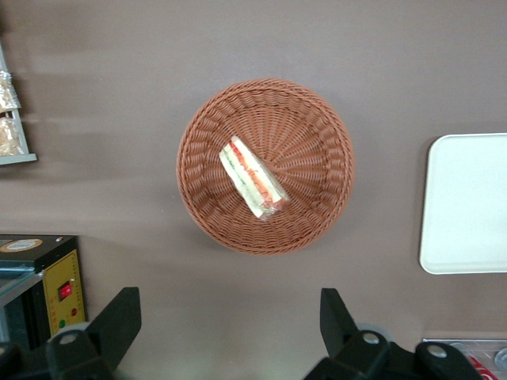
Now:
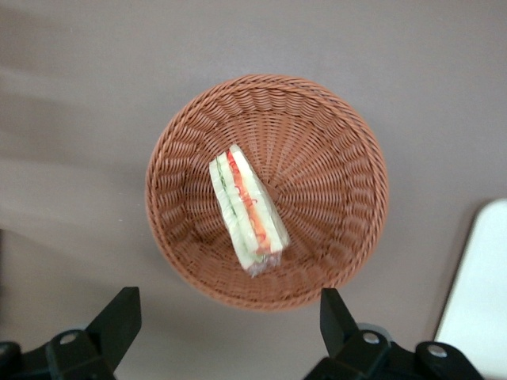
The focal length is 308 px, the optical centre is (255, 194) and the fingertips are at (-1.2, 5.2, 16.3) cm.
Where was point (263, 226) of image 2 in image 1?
[265, 186]
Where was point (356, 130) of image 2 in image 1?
[318, 106]
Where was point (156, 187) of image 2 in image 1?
[185, 178]
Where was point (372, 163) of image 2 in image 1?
[336, 128]
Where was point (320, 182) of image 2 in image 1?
[303, 150]
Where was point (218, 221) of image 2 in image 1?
[234, 195]
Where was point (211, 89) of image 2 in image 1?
[210, 99]
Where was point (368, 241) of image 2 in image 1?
[346, 186]
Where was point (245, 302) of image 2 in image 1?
[266, 250]
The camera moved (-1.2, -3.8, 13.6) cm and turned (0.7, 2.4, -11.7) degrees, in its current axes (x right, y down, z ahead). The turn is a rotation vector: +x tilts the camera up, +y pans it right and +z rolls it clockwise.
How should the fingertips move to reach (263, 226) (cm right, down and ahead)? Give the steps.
Same point in image 1: (265, 186)
Lens distortion: small
With the camera's turn undone = (265, 186) rotated by (-0.7, -2.4, 11.7) degrees = (253, 191)
Disparity in y = 191 - 226 = -35 px
Pixels from centre = 191 - 194 = -3 px
Depth = (focal length · move down - pixels from centre · move ahead) / disparity = (308 · (-3.8) - (-3) · 13.6) / (-35) = (-1170.4 - (-40.8)) / (-35) = -1129.6 / (-35) = 32.3 cm
Right of the camera = (x - centre x) · depth / focal length = (263 - 255) · 32.3 / 308 = 0.8 cm
Down from the camera = (y - centre y) · depth / focal length = (226 - 194) · 32.3 / 308 = 3.4 cm
From the fingertips = (right, down, depth) - fingertips = (0.8, 3.4, 32.3) - (-1.2, 5.2, 16.3) = (2.0, -1.8, 16.0) cm
If I closed now, would that point be between the fingertips? no
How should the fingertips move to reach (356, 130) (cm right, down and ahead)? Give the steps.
Same point in image 1: (318, 106)
Lens distortion: small
With the camera's turn undone = (318, 106) rotated by (-0.7, -2.4, 11.7) degrees = (320, 124)
Disparity in x = 320 - 356 = -36 px
Pixels from centre = 320 - 255 = 65 px
Depth = (focal length · move right - pixels from centre · move ahead) / disparity = (308 · (-1.2) - 65 · 13.6) / (-36) = (-369.6 - 884) / (-36) = -1253.6 / (-36) = 34.8 cm
Right of the camera = (x - centre x) · depth / focal length = (356 - 255) · 34.8 / 308 = 11.4 cm
Down from the camera = (y - centre y) · depth / focal length = (130 - 194) · 34.8 / 308 = -7.2 cm
From the fingertips = (right, down, depth) - fingertips = (11.4, -7.2, 34.8) - (-1.2, 5.2, 16.3) = (12.6, -12.4, 18.5) cm
If I closed now, would that point be between the fingertips? no
